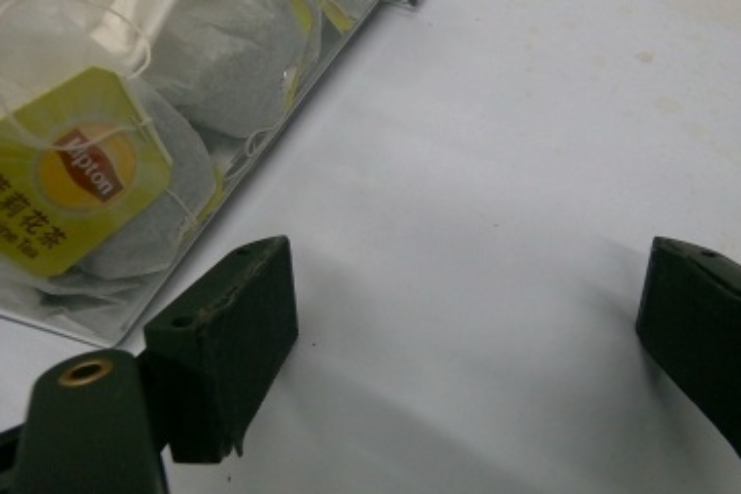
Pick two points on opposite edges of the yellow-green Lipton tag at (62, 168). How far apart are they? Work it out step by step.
Actual size: about 2.7 cm
Edge pixels: (23, 105), (106, 238)
Apparent size = sqrt((106 - 23)^2 + (238 - 105)^2) = 157 px
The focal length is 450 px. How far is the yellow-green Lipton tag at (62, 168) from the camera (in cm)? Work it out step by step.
Distance from the camera = focal length * actual size / apparent size = 450 * 2.7 / 157 = 7.7 cm
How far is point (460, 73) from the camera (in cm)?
14.1
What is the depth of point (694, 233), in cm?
11.6
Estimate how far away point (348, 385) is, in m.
0.099
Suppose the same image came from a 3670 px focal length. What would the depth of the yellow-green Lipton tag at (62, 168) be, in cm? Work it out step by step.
Distance from the camera = focal length * actual size / apparent size = 3670 * 2.7 / 157 = 63.1 cm
